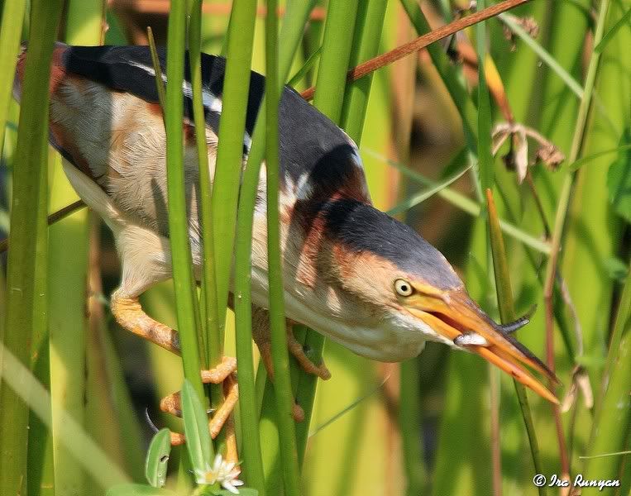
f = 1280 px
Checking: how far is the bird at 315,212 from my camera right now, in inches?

approx. 18.1 in

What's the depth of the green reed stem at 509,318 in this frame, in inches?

approx. 17.3 in

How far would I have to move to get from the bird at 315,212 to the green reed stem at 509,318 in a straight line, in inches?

approx. 3.1 in

